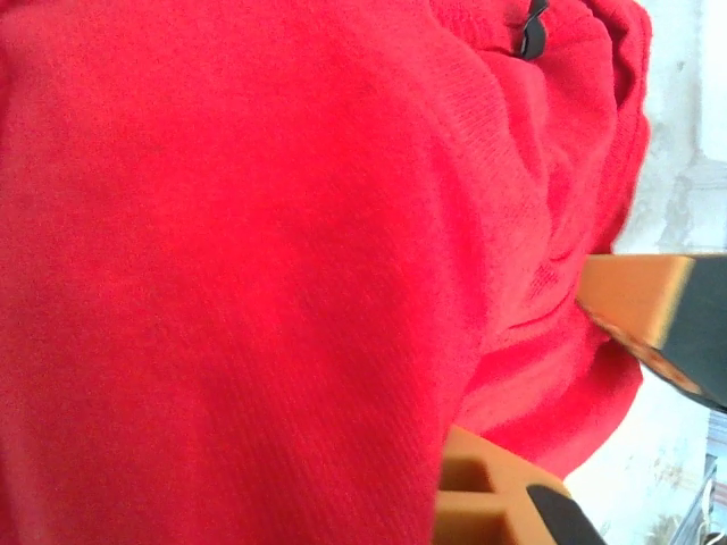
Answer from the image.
estimated depth of the spot at pixel x=680, y=161:
35 cm.
viewer distance to the spot at pixel x=653, y=221:
32 cm.
Euclidean the spot at pixel x=694, y=85–the spot at pixel x=590, y=87:
27 cm.
